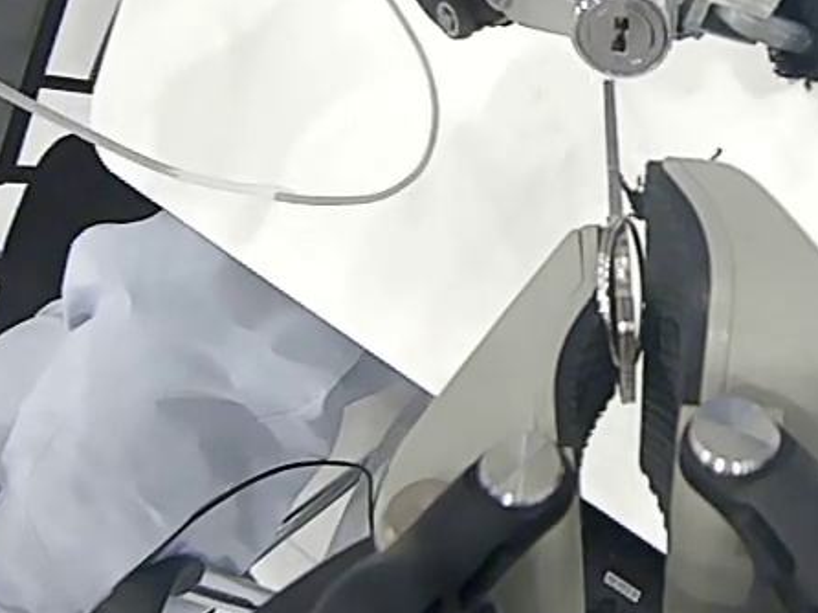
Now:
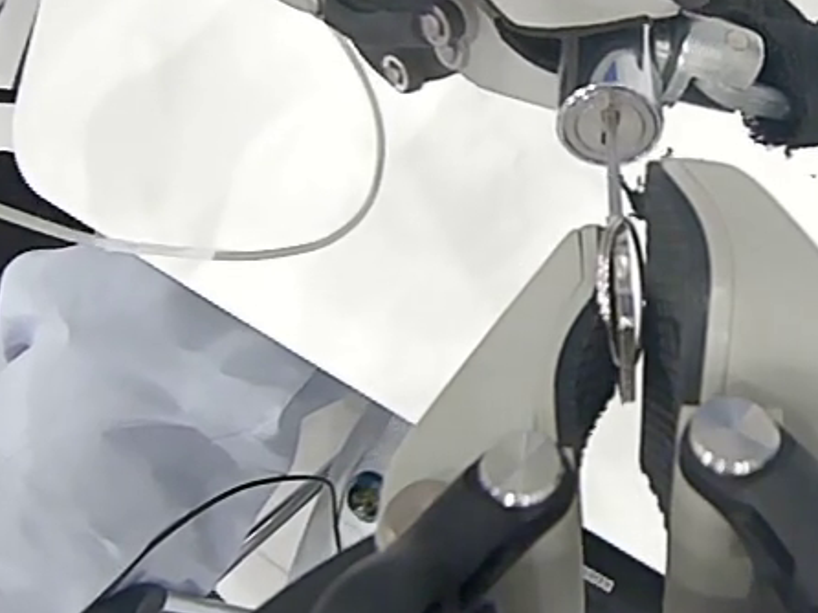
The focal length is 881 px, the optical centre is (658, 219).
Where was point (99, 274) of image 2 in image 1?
[164, 248]
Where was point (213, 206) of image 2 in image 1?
[276, 188]
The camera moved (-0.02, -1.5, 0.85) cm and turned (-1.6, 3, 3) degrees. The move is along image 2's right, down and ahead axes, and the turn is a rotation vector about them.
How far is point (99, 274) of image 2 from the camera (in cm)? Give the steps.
In image 1: (164, 248)
Lens distortion: too large to triangulate
Estimated depth ≈ 59.3 cm
